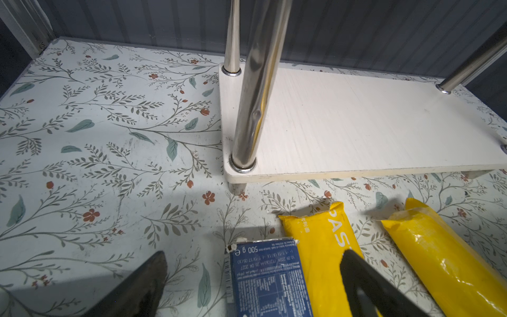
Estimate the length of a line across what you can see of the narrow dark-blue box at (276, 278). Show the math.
Actual size ~ 6.9 cm
Edge pixels: (231, 284), (303, 276)
Size in pixels = sqrt((303 - 231)**2 + (284 - 276)**2) = 72 px
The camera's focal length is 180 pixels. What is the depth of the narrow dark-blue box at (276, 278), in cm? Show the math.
Distance from the camera = focal length * actual size / size in pixels = 180 * 6.9 / 72 = 17.2 cm
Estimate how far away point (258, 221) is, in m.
0.228
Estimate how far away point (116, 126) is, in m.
0.263
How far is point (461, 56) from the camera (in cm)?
57.4
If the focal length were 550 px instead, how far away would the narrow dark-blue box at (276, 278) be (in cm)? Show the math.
Distance from the camera = focal length * actual size / size in pixels = 550 * 6.9 / 72 = 52.7 cm
